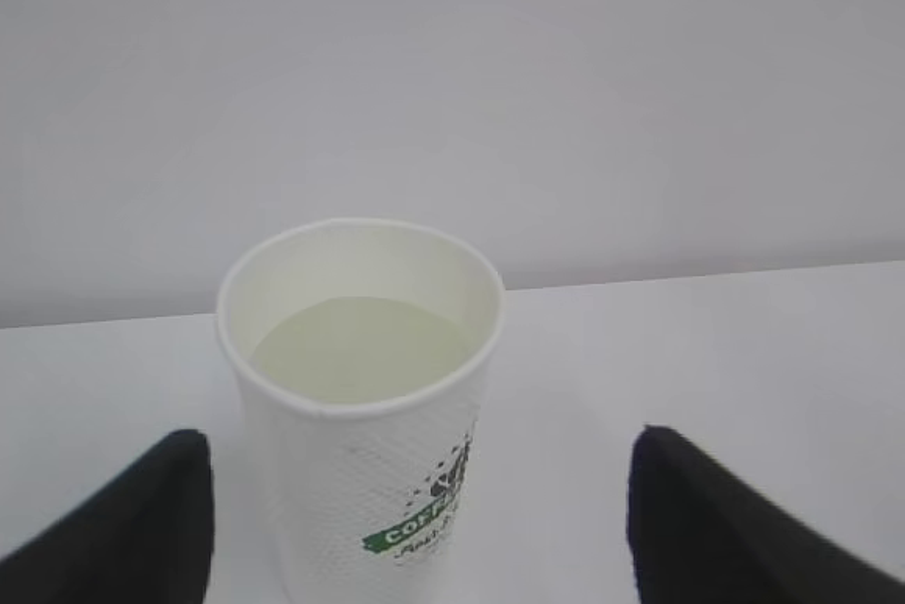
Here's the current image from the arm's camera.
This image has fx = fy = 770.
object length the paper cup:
12.7 centimeters
